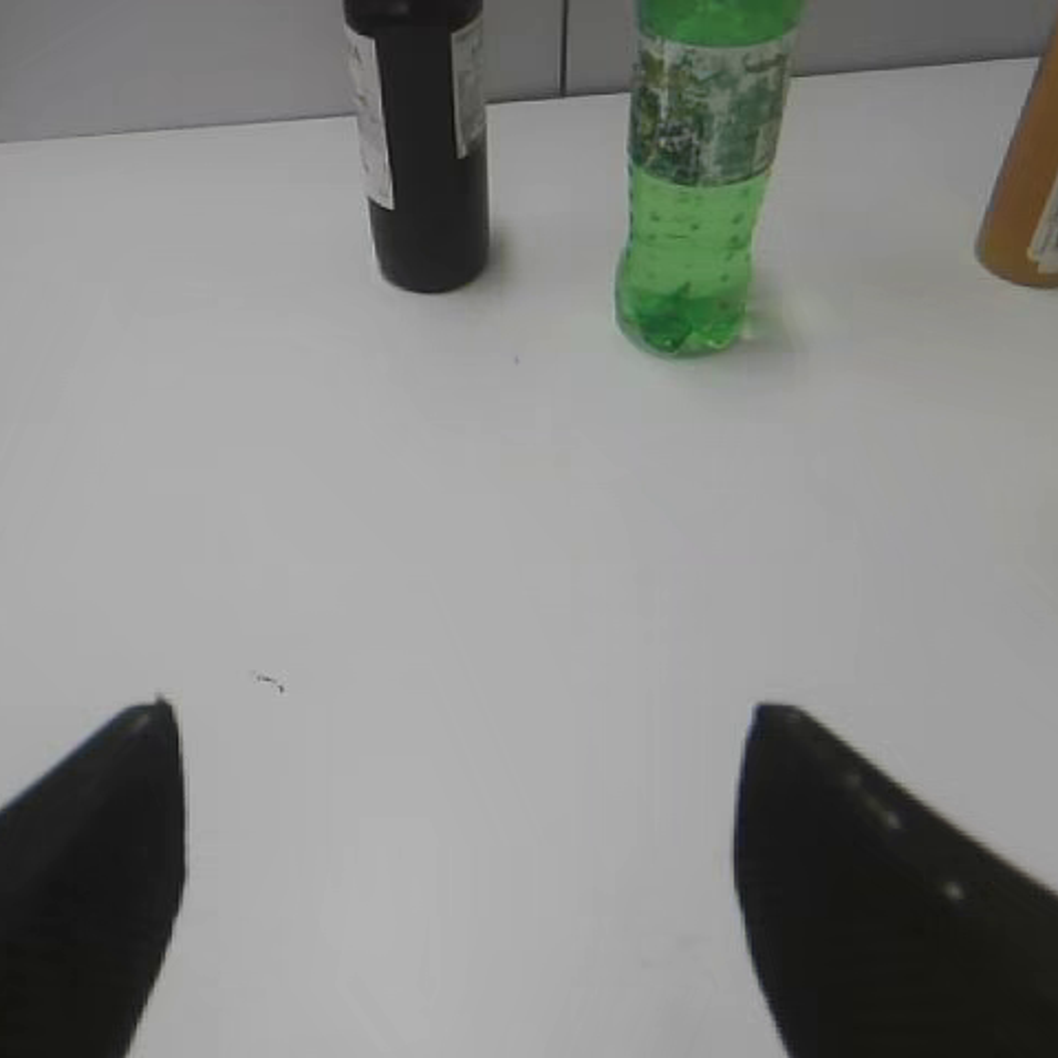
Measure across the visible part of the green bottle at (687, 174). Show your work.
Actual span ~ 5.1 cm
Endpoints: (632, 171), (766, 180)
Span in the image = sqrt((766 - 632)**2 + (180 - 171)**2) = 134 px
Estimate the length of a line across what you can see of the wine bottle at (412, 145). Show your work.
Actual span ~ 5.4 cm
Endpoints: (362, 147), (486, 143)
Span in the image = sqrt((486 - 362)**2 + (147 - 143)**2) = 124 px
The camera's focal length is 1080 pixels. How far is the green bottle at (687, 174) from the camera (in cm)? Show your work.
Depth = focal length * actual span / span in the image = 1080 * 5.1 / 134 = 41.1 cm
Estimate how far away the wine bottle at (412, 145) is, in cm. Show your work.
Depth = focal length * actual span / span in the image = 1080 * 5.4 / 124 = 47.0 cm
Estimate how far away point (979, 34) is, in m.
0.636
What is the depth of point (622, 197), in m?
0.563
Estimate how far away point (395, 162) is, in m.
0.472
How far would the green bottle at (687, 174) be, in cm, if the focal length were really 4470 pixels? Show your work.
Depth = focal length * actual span / span in the image = 4470 * 5.1 / 134 = 170.1 cm
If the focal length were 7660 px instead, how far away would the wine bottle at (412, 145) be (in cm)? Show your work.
Depth = focal length * actual span / span in the image = 7660 * 5.4 / 124 = 333.6 cm
